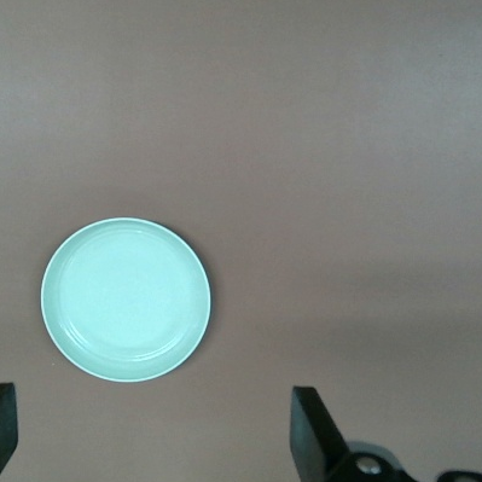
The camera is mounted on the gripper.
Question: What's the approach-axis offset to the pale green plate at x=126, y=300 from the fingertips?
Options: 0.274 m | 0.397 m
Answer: 0.397 m

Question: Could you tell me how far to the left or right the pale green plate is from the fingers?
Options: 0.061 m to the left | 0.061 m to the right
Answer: 0.061 m to the left

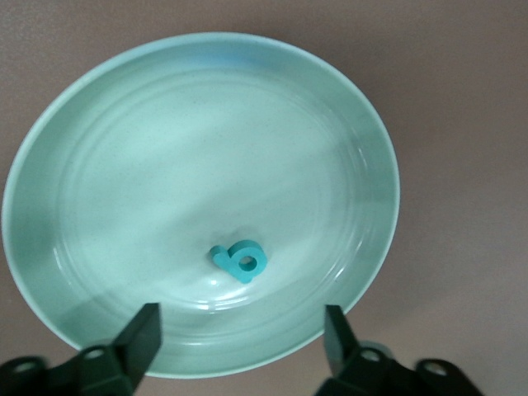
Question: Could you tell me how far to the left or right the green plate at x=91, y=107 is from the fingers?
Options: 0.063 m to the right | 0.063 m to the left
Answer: 0.063 m to the left

